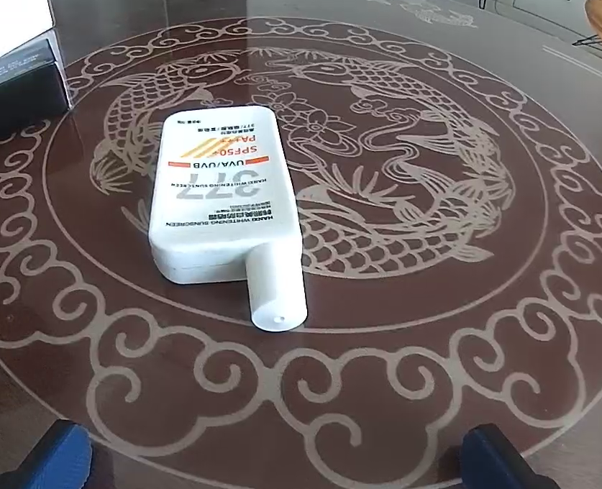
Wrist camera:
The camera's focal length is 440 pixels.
point 261,399-to-point 216,185 depth gap: 3 cm
camera proximity point 98,189 vs the white sunscreen bottle at 226,194: the white sunscreen bottle at 226,194
point 33,277 distance from viewpoint: 13 cm
point 542,436 z distance from camera: 11 cm
depth of point 252,96: 22 cm
